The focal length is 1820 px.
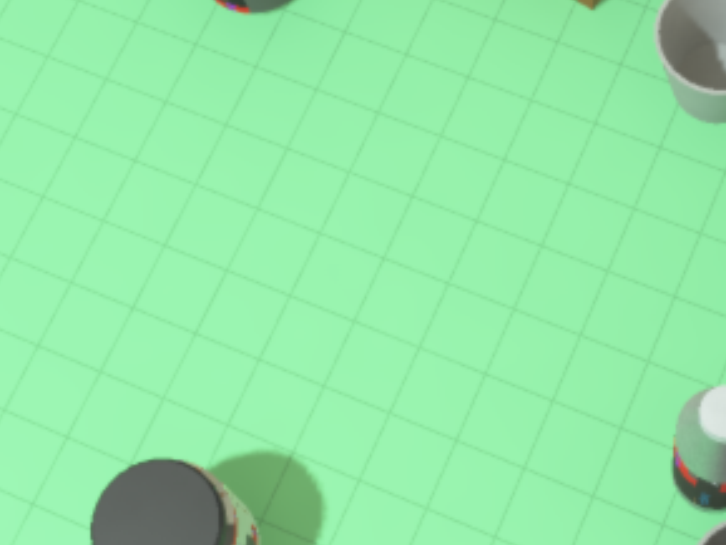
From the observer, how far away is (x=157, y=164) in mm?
1282

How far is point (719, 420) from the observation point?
1006 millimetres

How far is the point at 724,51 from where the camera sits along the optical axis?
124.5cm

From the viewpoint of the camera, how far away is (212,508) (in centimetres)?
109.2

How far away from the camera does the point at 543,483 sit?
1175 millimetres
